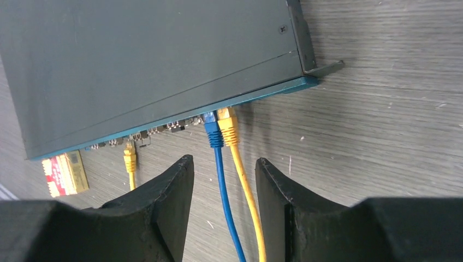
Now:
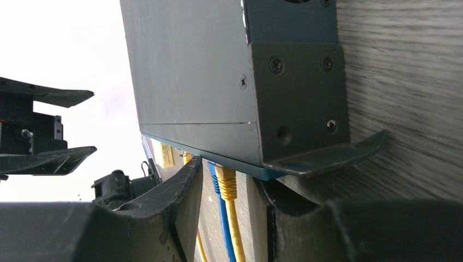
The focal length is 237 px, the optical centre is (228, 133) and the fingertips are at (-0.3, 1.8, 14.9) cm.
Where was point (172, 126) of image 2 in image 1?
[152, 106]
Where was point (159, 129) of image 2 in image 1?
[114, 123]
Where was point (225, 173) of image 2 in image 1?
[233, 120]
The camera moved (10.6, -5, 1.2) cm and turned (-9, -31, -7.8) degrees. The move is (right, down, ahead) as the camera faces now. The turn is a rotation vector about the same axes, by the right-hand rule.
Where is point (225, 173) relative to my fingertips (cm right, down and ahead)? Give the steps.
In image 1: (233, 120)
Lens distortion: small
Without the rotation = (233, 120) rotated by (9, 31, 7.8) degrees = (384, 86)
Shift in x = 384 - 225 = 159 px
Pixels from centre = 384 - 228 = 156 px
Depth = (focal length · move right - pixels from centre · move ahead) / shift = (237 · 10.6 - 156 · 1.2) / 159 = (2512.2 - 187.2) / 159 = 2325 / 159 = 14.6 cm
Right of the camera = (x - centre x) · depth / focal length = (225 - 228) · 14.6 / 237 = -0.2 cm
Down from the camera = (y - centre y) · depth / focal length = (173 - 133) · 14.6 / 237 = 2.5 cm
Offset = (right, down, depth) - fingertips = (-0.2, 2.5, 14.6) - (-0.3, 1.8, 14.9) = (0.1, 0.7, -0.3) cm
Would the fingertips close on that exact spot? yes
